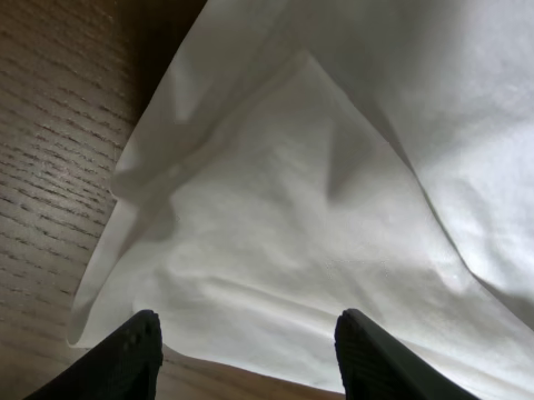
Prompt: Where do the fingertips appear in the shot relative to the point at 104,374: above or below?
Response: Above

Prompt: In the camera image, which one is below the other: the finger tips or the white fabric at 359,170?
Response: The finger tips

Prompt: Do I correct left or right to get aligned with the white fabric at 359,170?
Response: Right

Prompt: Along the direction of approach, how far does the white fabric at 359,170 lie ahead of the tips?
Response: 5.6cm

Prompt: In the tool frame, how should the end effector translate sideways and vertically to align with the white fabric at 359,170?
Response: Right: 4.2cm, then up: 2.3cm

